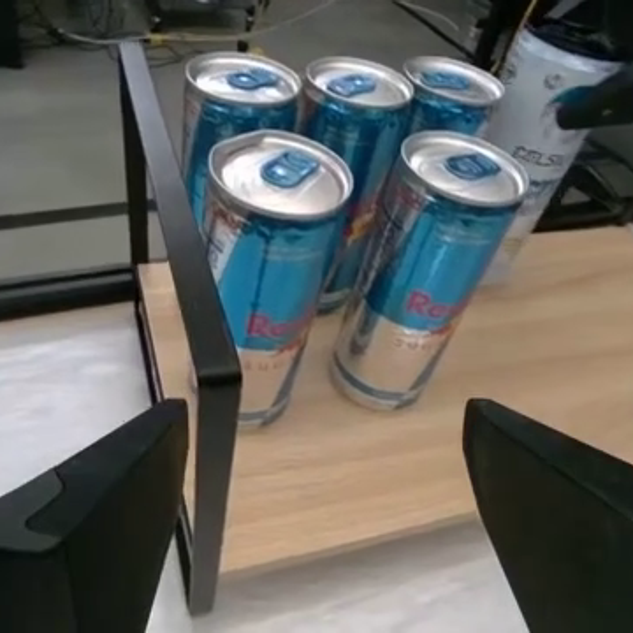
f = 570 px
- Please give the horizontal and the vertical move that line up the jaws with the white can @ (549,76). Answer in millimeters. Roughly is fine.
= right: 125, up: 74
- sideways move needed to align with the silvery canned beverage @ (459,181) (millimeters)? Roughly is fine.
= right: 60
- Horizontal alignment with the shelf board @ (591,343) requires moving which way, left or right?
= right
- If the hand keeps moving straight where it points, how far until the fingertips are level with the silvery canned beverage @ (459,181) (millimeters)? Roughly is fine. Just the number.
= 122
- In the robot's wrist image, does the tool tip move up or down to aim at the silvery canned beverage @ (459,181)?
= up
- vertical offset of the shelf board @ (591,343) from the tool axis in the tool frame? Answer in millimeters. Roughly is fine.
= down: 79
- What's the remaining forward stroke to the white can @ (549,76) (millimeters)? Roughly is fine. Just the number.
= 204
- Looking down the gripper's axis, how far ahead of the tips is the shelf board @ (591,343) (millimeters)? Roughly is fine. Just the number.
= 236
